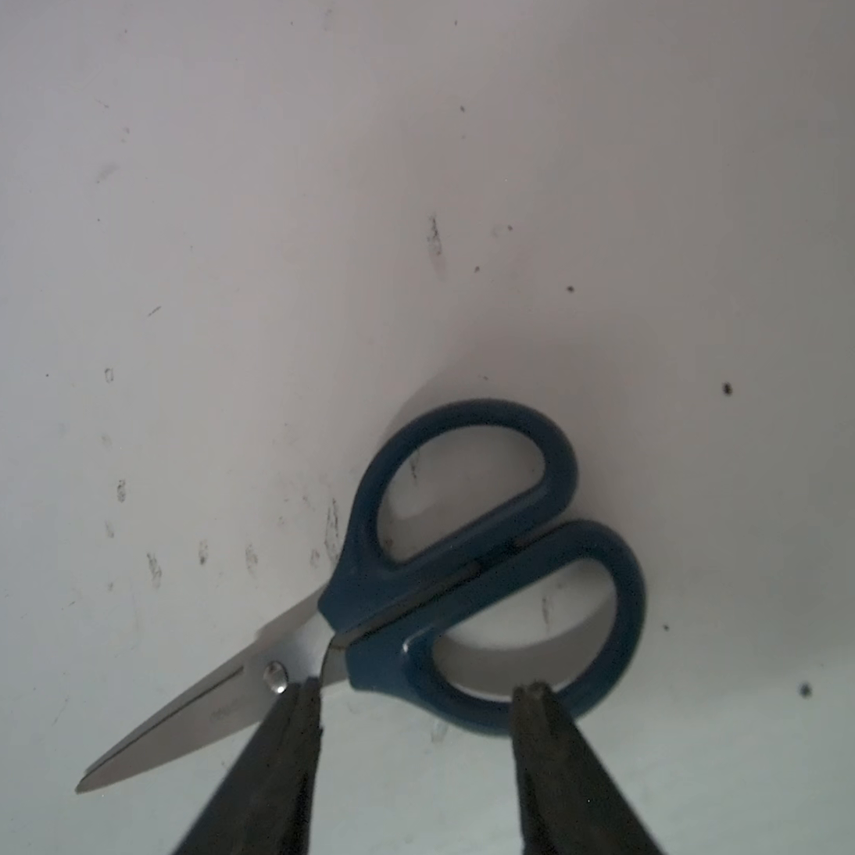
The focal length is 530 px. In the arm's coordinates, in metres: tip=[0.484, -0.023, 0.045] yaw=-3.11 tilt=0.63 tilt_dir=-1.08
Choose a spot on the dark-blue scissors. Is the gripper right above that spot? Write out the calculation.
Dark-blue scissors: at (363, 630)
Where the gripper would land: (440, 666)
Gap right in the picture ≈ -0.018 m
Gap up in the picture ≈ 0.006 m
Picture right, in the arm's axes = (cos(yaw), sin(yaw)) = (cos(-3.11), sin(-3.11)) = (-1.000, -0.032)
Picture up, in the arm's axes = (-sin(yaw), cos(yaw)) = (0.032, -1.000)
Move = gap right * picture right + gap up * picture up = -0.018 * (-1.000, -0.032) + 0.006 * (0.032, -1.000) = (0.018, -0.005) m
Goal = tip + move = (0.484, -0.023) + (0.018, -0.005) = (0.502, -0.028) m
Length of the move = sqrt(0.018^2 + (-0.005)^2) = 0.019 m
Lined up (within 0.02 m)? 0.019 < 0.02, so yes
